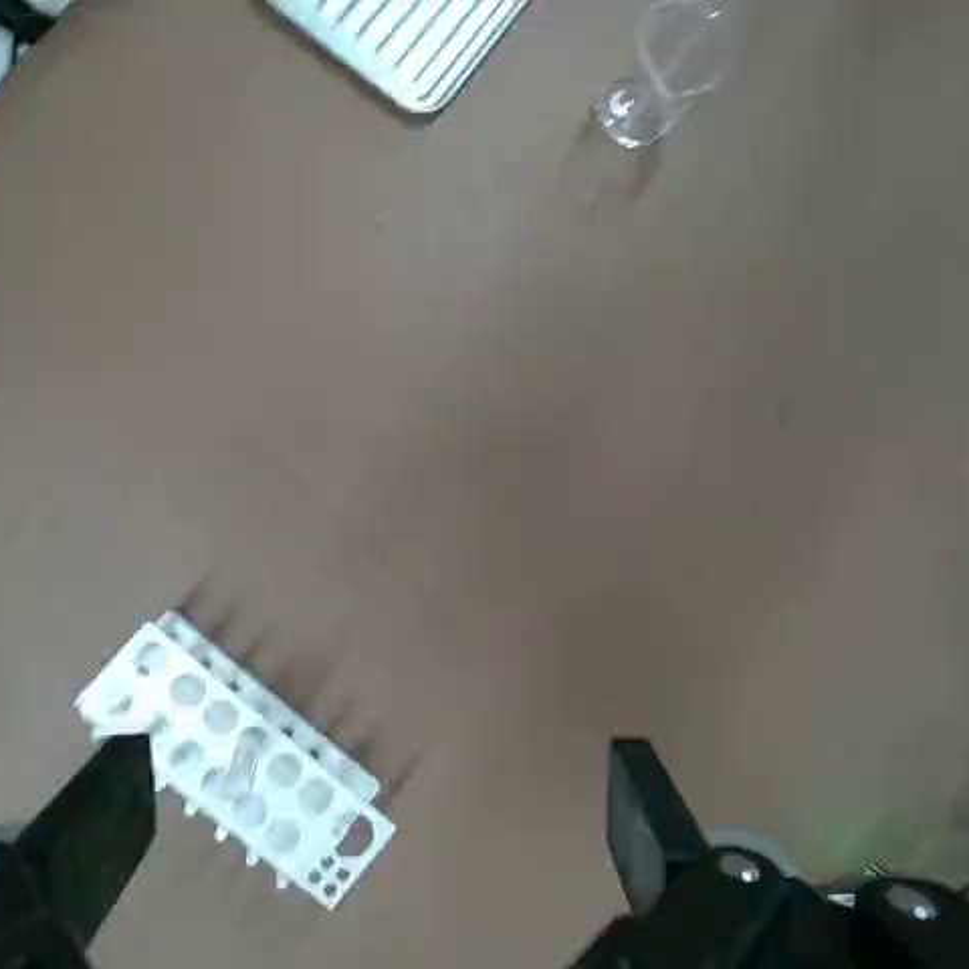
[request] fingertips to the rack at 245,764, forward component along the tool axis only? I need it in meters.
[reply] 0.348 m along the approach axis.
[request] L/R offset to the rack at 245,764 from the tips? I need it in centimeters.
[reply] About 12.0 cm left, I think.
